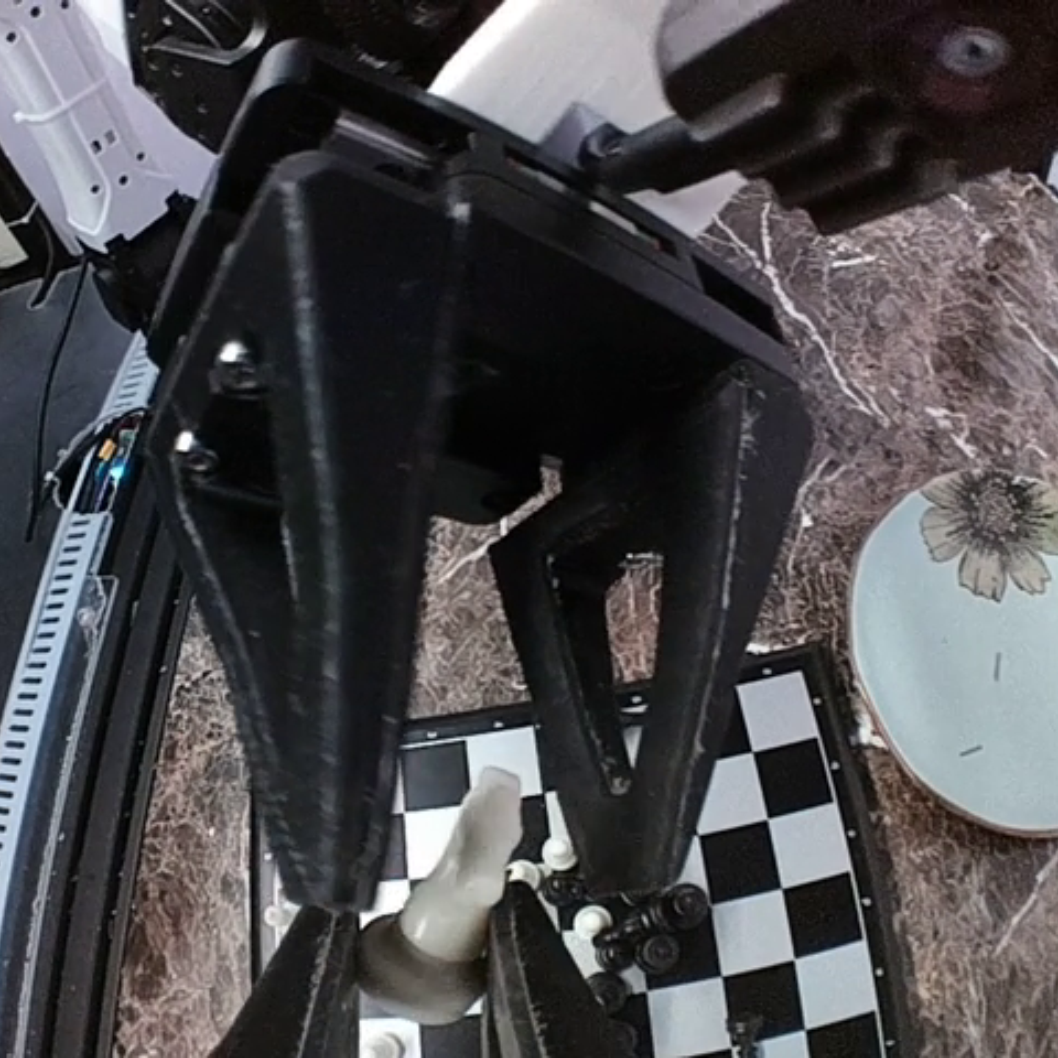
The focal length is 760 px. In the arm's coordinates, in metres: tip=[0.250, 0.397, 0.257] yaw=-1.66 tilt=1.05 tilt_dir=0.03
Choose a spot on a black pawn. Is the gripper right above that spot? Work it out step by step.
Black pawn: at (655, 957)
Going straight down, the gripper lands at: (421, 914)
Gap right in the picture ≈ 0.047 m
Gap up in the picture ≈ -0.005 m
Picture right, in the arm's axes = (cos(yaw), sin(yaw)) = (cos(-1.66), sin(-1.66)) = (-0.089, -0.996)
Picture up, in the arm's axes = (-sin(yaw), cos(yaw)) = (0.996, -0.089)
Move = gap right · picture right + gap up · picture up = 0.047 · (-0.089, -0.996) + (-0.005) · (0.996, -0.089) = (-0.009, -0.046) m
Goal = tip + move = (0.250, 0.397) + (-0.009, -0.046) = (0.241, 0.351) m
Length of the move = √((-0.009)² + (-0.046)²) = 0.047 m
Lined up (within 0.02 m)? 0.047 ≥ 0.02, so no
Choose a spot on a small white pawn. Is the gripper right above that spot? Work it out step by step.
Small white pawn: at (594, 920)
Going straight down, the gripper lands at: (421, 914)
Gap right in the picture ≈ 0.024 m
Gap up in the picture ≈ 0.013 m
Picture right, in the arm's axes = (cos(yaw), sin(yaw)) = (cos(-1.66), sin(-1.66)) = (-0.089, -0.996)
Picture up, in the arm's axes = (-sin(yaw), cos(yaw)) = (0.996, -0.089)
Move = gap right · picture right + gap up · picture up = 0.024 · (-0.089, -0.996) + 0.013 · (0.996, -0.089) = (0.011, -0.025) m
Goal = tip + move = (0.250, 0.397) + (0.011, -0.025) = (0.261, 0.372) m
Length of the move = √(0.011² + (-0.025)²) = 0.027 m
Lined up (within 0.02 m)? 0.027 ≥ 0.02, so no
